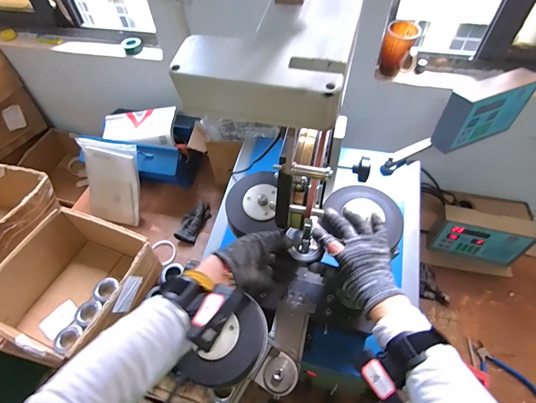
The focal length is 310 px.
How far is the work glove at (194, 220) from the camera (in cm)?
102.9
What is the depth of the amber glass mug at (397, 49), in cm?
83.0
